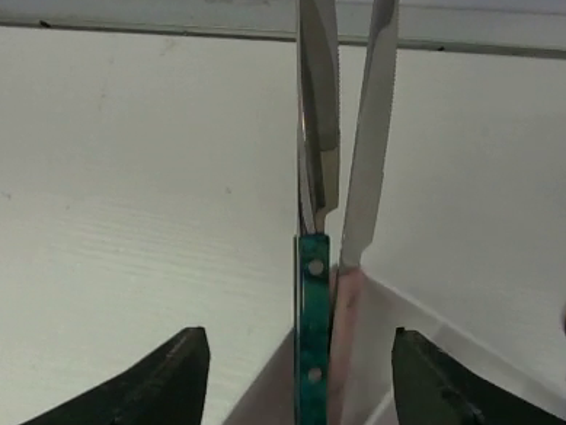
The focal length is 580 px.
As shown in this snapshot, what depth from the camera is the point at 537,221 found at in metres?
0.28

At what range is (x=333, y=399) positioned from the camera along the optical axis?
22.2 centimetres

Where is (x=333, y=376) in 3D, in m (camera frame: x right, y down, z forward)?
(0.020, 0.065, 0.223)

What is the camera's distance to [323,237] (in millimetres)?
214

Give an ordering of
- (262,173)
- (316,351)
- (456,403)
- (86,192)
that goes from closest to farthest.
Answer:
(456,403)
(316,351)
(262,173)
(86,192)

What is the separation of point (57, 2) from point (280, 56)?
0.16 meters

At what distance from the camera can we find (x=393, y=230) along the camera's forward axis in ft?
0.97

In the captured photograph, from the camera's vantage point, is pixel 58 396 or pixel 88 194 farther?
pixel 88 194

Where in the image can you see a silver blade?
(370,118)

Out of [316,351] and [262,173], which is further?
[262,173]

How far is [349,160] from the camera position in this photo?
308 millimetres

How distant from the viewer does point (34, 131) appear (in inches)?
14.05

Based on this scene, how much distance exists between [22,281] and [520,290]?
0.899 feet

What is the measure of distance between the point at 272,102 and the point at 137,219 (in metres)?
0.10

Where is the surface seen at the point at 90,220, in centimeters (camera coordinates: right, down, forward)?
(-11.1, 0.5, 33.4)

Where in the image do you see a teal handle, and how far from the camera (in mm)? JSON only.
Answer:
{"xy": [312, 352], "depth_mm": 221}

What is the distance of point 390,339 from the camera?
0.21 meters

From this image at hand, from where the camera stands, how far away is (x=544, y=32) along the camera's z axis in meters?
0.31

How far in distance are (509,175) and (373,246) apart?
7.8 centimetres
